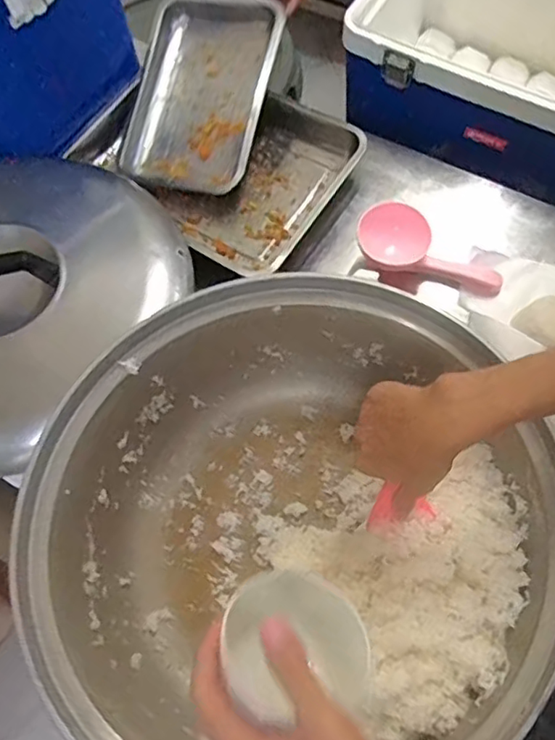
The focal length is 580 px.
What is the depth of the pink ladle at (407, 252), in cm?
81.7
